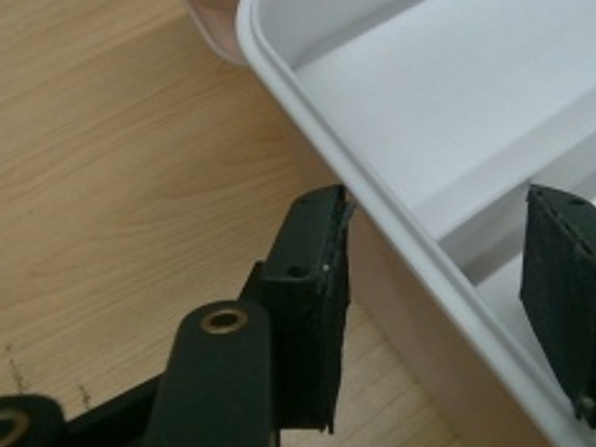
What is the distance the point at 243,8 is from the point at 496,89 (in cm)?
6.4

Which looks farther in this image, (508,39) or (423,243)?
(508,39)

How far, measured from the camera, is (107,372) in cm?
23.0

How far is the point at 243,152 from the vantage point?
10.43 inches

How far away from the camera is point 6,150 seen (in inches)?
11.33

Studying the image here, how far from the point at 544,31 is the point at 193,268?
16.8 centimetres

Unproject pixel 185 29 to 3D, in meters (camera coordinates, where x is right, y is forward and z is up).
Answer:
(-0.060, 0.307, 0.107)

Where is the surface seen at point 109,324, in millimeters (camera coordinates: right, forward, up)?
(-75, 238, -41)

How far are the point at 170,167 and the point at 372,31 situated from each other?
149 millimetres

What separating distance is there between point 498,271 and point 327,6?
0.076 metres

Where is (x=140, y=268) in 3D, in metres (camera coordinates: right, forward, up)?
(-0.066, 0.247, -0.019)

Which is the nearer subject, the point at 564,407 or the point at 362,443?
the point at 564,407

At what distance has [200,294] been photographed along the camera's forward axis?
237mm

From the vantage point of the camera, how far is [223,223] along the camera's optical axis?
25.0 centimetres

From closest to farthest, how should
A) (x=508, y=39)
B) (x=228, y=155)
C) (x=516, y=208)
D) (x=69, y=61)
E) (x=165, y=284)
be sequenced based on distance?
(x=516, y=208), (x=508, y=39), (x=165, y=284), (x=228, y=155), (x=69, y=61)

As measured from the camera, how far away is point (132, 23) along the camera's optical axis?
1.033ft

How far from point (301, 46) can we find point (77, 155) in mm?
178

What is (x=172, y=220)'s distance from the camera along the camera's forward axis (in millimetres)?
255

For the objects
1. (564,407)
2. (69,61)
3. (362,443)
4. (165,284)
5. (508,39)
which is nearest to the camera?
(564,407)

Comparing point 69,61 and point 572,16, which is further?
point 69,61

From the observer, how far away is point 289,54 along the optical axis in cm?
13.3

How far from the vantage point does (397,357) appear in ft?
0.690

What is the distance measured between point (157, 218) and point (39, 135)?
0.083 meters
